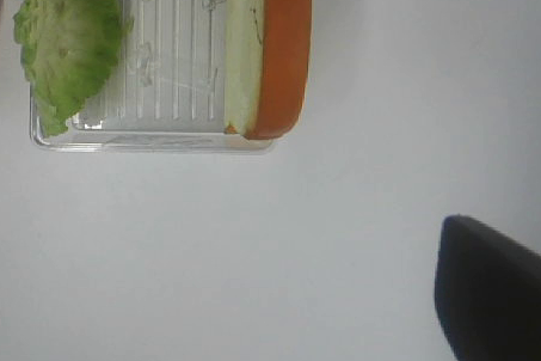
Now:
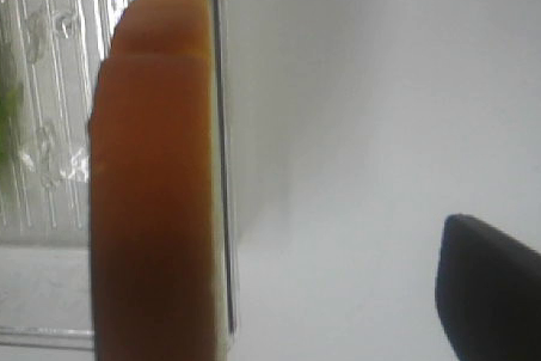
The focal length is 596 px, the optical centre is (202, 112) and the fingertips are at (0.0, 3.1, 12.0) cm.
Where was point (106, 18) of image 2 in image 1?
out of view
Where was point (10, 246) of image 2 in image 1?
[107, 131]
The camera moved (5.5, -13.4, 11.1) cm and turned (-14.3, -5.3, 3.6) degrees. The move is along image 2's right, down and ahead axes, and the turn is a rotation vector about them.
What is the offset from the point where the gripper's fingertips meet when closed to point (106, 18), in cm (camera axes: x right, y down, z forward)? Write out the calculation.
Match in image 1: out of view, so can't triangulate
Estimated depth ~ 21.8 cm
Right of the camera = (x - centre x) * depth / focal length = (106 - 202) * 21.8 / 596 = -3.5 cm
Down from the camera = (y - centre y) * depth / focal length = (18 - 112) * 21.8 / 596 = -3.4 cm
From the fingertips = (right, down, depth) - fingertips = (-3.5, -3.4, 21.8) - (0.0, 3.1, 12.0) = (-3.5, -6.5, 9.8) cm
Between the fingers? no
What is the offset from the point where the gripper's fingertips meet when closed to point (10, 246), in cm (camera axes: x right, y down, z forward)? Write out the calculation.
Match in image 1: (107, 131)
Lens distortion: small
Corrected for the turn = (107, 131) rotated by (14.3, 5.3, -3.6) degrees = (158, -15)
Parallax in y = -15 - 246 = -261 px
Pixels from centre = -15 - 112 = -127 px
Depth = (focal length * move down - pixels from centre * move ahead) / parallax = (596 * (-13.4) - (-127) * 11.1) / (-261) = (-7986.4 - (-1409.7)) / (-261) = -6576.7 / (-261) = 25.2 cm
Right of the camera = (x - centre x) * depth / focal length = (10 - 202) * 25.2 / 596 = -8.1 cm
Down from the camera = (y - centre y) * depth / focal length = (246 - 112) * 25.2 / 596 = 5.7 cm
From the fingertips = (right, down, depth) - fingertips = (-8.1, 5.7, 25.2) - (0.0, 3.1, 12.0) = (-8.1, 2.6, 13.2) cm
Between the fingers? no
